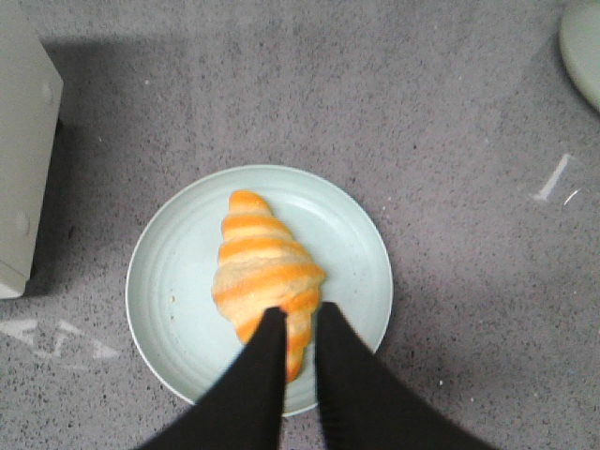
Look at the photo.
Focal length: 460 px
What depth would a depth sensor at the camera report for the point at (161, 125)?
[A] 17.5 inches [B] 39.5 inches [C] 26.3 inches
A
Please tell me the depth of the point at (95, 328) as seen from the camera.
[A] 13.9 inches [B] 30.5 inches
A
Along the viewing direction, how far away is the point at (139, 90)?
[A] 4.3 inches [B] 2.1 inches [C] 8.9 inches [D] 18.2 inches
D
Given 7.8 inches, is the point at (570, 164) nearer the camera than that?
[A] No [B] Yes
A
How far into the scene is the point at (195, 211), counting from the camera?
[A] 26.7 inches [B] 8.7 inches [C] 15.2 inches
C
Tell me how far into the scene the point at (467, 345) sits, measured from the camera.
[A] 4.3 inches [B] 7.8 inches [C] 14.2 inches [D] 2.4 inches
C
